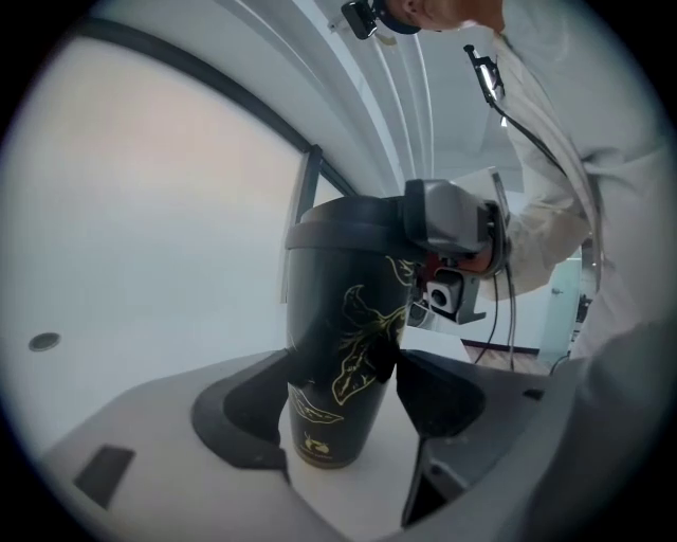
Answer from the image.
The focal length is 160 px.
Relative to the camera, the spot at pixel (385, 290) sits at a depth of 80 millimeters.
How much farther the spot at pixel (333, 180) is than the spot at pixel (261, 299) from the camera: 410 millimeters.
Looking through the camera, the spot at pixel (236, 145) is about 603 millimeters away.
